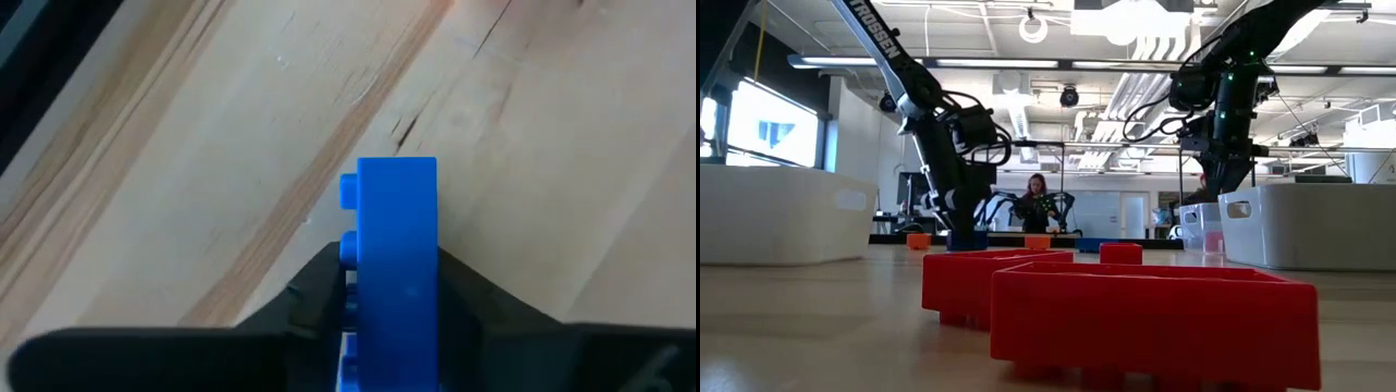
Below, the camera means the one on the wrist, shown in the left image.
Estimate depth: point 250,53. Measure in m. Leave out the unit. 0.117
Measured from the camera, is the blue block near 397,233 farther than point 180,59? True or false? False
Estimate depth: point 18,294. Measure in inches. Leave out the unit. 4.6
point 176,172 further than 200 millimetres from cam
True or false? False
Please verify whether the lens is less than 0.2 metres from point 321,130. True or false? True
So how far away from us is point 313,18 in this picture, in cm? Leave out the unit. 11.7
